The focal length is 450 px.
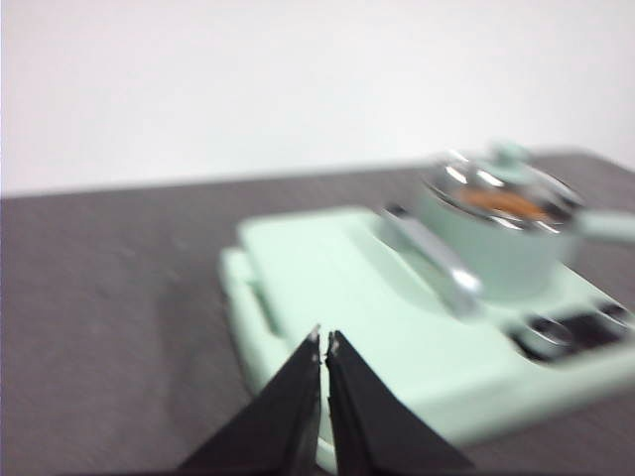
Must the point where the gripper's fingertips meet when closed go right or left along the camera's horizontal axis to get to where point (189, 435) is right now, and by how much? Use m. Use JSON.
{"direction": "left", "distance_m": 0.106}

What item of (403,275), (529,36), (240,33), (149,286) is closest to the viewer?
(403,275)

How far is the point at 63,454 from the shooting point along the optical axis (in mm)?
330

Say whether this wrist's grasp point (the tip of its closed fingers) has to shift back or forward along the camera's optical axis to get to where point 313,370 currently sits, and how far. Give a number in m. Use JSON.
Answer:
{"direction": "back", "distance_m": 0.025}

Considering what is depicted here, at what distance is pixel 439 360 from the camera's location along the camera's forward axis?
0.33 m

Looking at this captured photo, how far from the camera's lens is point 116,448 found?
33.8cm

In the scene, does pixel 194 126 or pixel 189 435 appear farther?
pixel 194 126

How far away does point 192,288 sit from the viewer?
1.672ft

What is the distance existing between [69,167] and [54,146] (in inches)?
1.42

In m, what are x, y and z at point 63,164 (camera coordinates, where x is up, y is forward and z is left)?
(0.109, 0.666, 0.385)

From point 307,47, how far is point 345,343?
0.69 m

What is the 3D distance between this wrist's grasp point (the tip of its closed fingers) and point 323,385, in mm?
189

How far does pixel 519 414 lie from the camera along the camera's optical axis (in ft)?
1.16

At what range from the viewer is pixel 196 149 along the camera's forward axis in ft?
2.40

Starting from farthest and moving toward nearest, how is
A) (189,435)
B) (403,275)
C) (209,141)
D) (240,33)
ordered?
1. (209,141)
2. (240,33)
3. (403,275)
4. (189,435)

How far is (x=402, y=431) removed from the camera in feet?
0.24

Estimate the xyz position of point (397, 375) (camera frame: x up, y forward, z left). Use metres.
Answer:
(-0.095, 0.313, -0.050)

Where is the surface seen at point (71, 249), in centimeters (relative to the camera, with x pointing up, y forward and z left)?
(-1.4, 55.8, 31.2)

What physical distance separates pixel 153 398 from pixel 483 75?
812mm

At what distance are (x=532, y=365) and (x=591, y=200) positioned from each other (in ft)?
1.83

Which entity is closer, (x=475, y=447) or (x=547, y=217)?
(x=475, y=447)

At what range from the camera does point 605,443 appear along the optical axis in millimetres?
374

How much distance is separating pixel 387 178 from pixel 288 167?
182 millimetres

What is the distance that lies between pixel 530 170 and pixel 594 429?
23.9cm

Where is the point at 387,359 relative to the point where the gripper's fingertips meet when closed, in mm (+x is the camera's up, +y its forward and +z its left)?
(-57, 201, -44)

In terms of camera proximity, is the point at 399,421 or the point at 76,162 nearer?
the point at 399,421

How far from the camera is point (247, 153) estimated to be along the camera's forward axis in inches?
30.24
